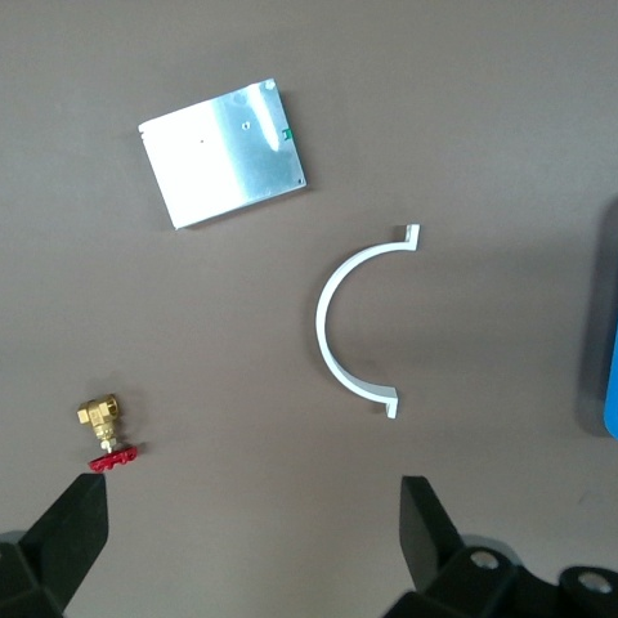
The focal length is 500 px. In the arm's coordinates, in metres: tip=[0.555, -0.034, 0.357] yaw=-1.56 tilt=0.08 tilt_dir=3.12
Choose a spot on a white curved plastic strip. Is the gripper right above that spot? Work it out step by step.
White curved plastic strip: pixel (379, 393)
Going straight down, the gripper lands at: (276, 317)
Error right in the image ~ 0.106 m
Error up in the image ~ -0.080 m
Image right, in the arm's axes = (cos(yaw), sin(yaw)) = (cos(-1.56), sin(-1.56)) = (0.011, -1.000)
Image up, in the arm's axes = (-sin(yaw), cos(yaw)) = (1.000, 0.011)
Move = error right * image right + error up * image up = 0.106 * (0.011, -1.000) + (-0.080) * (1.000, 0.011) = (-0.079, -0.107) m
Target = tip + move = (0.555, -0.034) + (-0.079, -0.107) = (0.476, -0.141) m
Distance to move = sqrt((-0.079)**2 + (-0.107)**2) = 0.133 m
Lined up (within 0.02 m)? 0.133 >= 0.02, so no
